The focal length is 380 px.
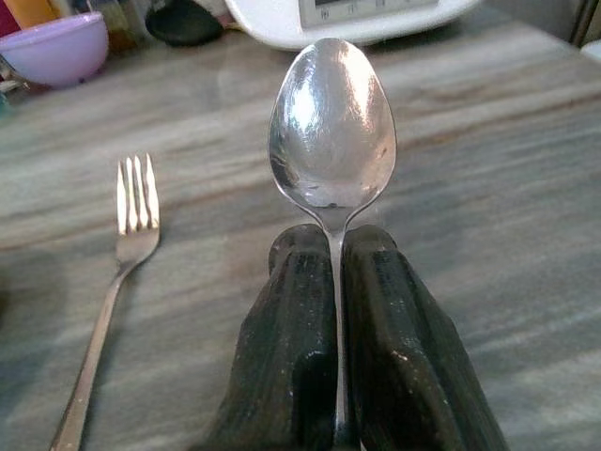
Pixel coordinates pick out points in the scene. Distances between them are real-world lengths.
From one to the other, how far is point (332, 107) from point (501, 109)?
13.8 centimetres

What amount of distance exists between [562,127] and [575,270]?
9.7 centimetres

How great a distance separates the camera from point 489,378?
101mm

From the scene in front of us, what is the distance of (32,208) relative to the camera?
0.225 meters

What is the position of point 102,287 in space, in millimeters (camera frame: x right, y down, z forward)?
(-82, 29, 159)

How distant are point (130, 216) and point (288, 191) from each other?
0.111 metres

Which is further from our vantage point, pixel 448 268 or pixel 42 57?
pixel 42 57

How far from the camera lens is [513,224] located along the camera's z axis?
14.2cm

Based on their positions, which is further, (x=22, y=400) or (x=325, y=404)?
(x=22, y=400)

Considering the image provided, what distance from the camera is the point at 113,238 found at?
0.184 metres

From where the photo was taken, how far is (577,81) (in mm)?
217

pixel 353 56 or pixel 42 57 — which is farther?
pixel 42 57

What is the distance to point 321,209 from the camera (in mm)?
119

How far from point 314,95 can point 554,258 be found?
0.318 feet

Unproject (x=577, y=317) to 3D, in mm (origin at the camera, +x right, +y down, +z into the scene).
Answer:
(81, 29, 110)

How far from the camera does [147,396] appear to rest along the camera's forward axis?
0.117m

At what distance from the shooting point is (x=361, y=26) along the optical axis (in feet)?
1.042

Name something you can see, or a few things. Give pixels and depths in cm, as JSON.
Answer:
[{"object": "fork", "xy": [119, 254], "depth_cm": 17.4}, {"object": "spoon", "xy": [331, 127], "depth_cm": 12.0}]
